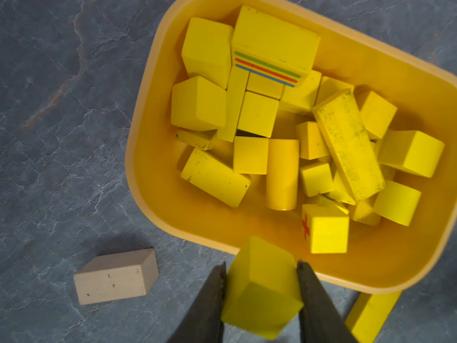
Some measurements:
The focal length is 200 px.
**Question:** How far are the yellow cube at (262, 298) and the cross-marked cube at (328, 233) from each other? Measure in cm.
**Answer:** 9.6 cm

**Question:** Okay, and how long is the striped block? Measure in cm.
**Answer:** 5.7 cm

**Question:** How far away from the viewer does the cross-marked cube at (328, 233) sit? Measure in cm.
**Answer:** 15.3 cm

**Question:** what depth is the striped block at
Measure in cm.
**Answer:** 13.5 cm

